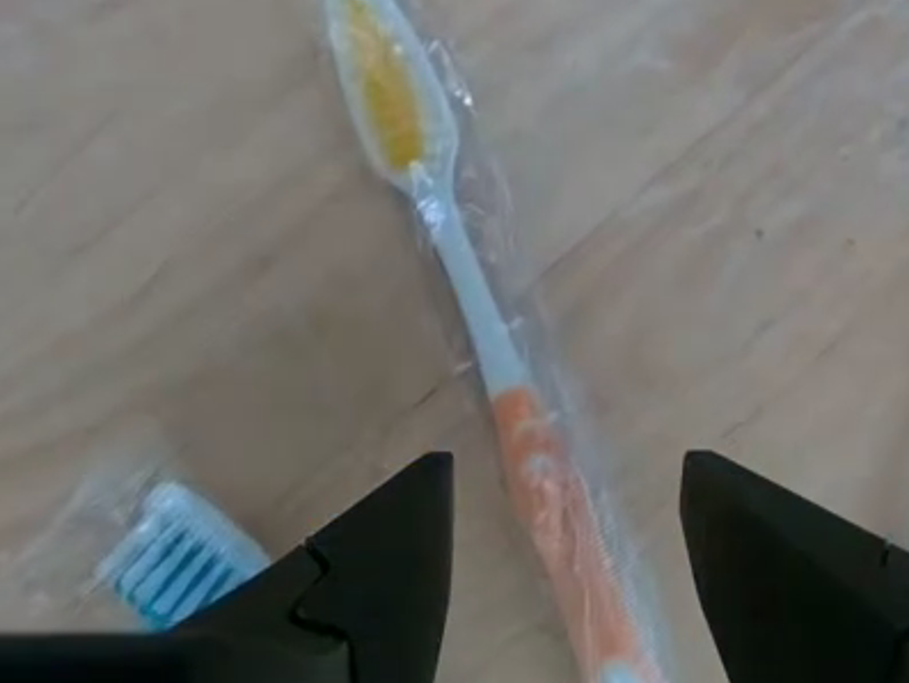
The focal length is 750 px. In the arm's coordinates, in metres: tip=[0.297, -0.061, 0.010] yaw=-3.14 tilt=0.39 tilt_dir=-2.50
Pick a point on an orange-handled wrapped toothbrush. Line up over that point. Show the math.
Orange-handled wrapped toothbrush: pixel (495, 374)
Where the gripper would land: (530, 451)
Error right in the picture ~ -0.006 m
Error up in the picture ~ 0.013 m
Picture right, in the arm's axes = (cos(yaw), sin(yaw)) = (cos(-3.14), sin(-3.14)) = (-1.000, -0.002)
Picture up, in the arm's axes = (-sin(yaw), cos(yaw)) = (0.002, -1.000)
Move = error right * picture right + error up * picture up = -0.006 * (-1.000, -0.002) + 0.013 * (0.002, -1.000) = (0.006, -0.013) m
Goal = tip + move = (0.297, -0.061) + (0.006, -0.013) = (0.303, -0.074) m
Distance to move = sqrt(0.006**2 + (-0.013)**2) = 0.014 m
Lined up before the move (within 0.02 m)? 0.014 < 0.02, so yes
